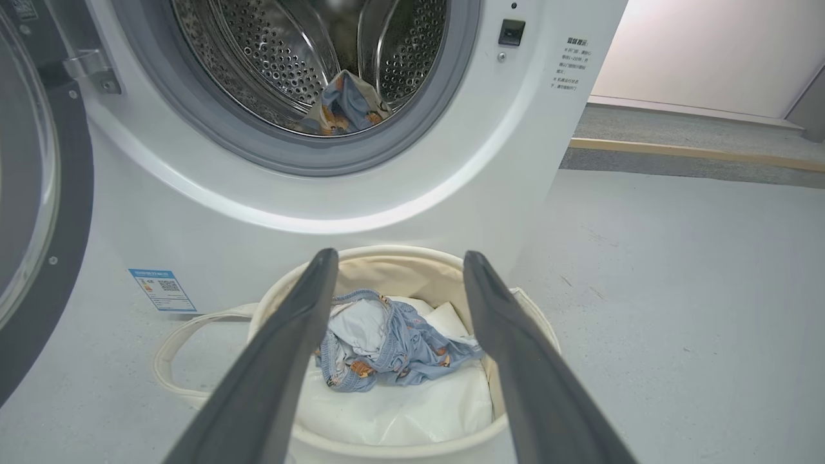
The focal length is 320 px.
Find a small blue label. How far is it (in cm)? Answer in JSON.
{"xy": [158, 282], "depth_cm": 48.2}
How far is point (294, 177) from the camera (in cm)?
39.9
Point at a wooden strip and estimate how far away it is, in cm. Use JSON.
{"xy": [591, 144], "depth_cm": 109.0}
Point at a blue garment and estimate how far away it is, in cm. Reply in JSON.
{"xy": [419, 356], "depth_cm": 39.9}
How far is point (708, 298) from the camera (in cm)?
71.3
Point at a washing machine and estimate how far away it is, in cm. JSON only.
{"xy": [162, 91], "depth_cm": 31.3}
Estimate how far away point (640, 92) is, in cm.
135.7
